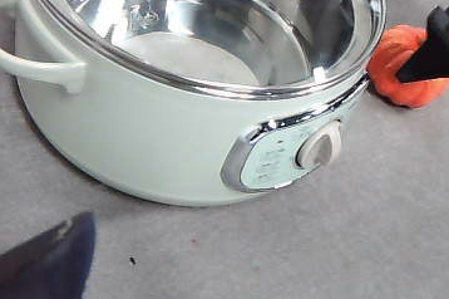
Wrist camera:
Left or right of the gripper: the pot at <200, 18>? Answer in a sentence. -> To reach the pot at <200, 18>, the hand has to go left.
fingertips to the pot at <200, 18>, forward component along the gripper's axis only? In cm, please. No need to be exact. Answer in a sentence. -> The fingertips would draw even with the pot at <200, 18> after a forward move of 39 cm.
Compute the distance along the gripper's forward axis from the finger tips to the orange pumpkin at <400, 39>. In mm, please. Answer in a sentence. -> In the gripper's forward direction, the gap from the tips to the orange pumpkin at <400, 39> measures 410 mm.
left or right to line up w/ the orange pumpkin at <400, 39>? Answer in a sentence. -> The lateral correction needed for the orange pumpkin at <400, 39> is to the right.
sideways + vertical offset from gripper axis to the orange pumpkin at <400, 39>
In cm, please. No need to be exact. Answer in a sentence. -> To center the orange pumpkin at <400, 39> on the tool axis, the gripper moves 10 cm right and 5 cm down.
